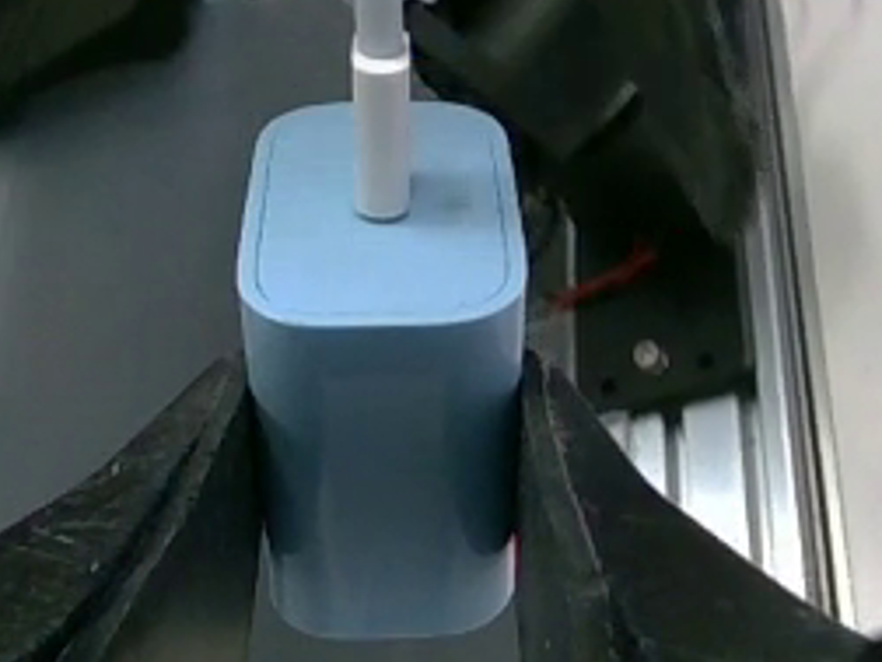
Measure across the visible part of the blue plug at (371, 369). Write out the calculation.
Actual size ≈ 2.5 cm
Edge pixels: (250, 369), (519, 369)
Size in pixels = 519 - 250 = 269 px
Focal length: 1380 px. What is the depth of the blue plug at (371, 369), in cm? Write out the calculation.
Depth = focal length * actual size / size in pixels = 1380 * 2.5 / 269 = 12.8 cm
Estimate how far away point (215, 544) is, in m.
0.092
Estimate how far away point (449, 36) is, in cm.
46.0
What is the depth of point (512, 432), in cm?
13.4
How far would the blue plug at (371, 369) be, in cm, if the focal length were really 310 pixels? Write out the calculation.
Depth = focal length * actual size / size in pixels = 310 * 2.5 / 269 = 2.9 cm
